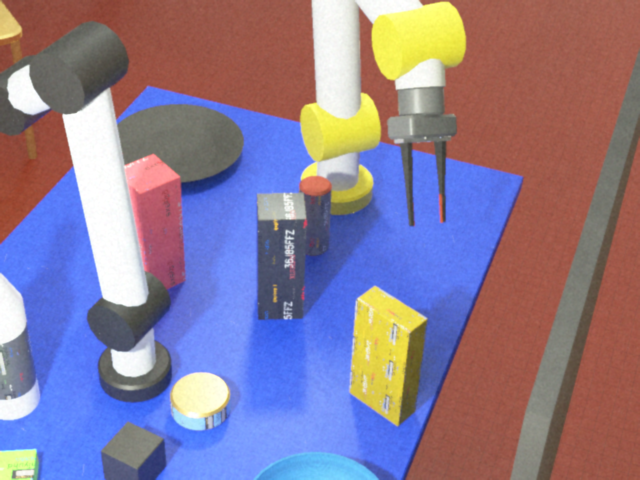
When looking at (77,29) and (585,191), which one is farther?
(585,191)

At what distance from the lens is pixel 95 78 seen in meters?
1.322

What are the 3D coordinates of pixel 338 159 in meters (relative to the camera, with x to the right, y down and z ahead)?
(0.031, -0.137, 1.931)

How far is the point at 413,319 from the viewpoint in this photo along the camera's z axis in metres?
1.515

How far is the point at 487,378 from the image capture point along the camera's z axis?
9.807 ft

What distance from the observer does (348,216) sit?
1978mm

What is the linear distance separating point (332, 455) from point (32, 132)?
2376 millimetres

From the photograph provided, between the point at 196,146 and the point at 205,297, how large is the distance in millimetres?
409

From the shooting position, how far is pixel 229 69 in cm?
411.9

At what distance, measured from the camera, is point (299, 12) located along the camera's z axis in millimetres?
4459

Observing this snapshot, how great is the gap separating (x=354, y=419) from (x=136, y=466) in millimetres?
327

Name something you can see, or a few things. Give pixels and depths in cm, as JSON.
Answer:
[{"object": "can", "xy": [317, 213], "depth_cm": 183.1}, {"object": "box", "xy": [158, 218], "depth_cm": 171.9}]

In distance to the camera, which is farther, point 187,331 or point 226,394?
point 187,331

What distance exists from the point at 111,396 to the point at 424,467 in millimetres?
1294

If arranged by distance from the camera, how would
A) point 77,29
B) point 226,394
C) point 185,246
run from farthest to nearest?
point 185,246 > point 226,394 > point 77,29

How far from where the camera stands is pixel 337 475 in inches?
59.41

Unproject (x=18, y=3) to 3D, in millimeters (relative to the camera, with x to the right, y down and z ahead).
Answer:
(-1176, -923, 4437)

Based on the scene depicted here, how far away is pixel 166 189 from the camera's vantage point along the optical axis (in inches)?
66.82
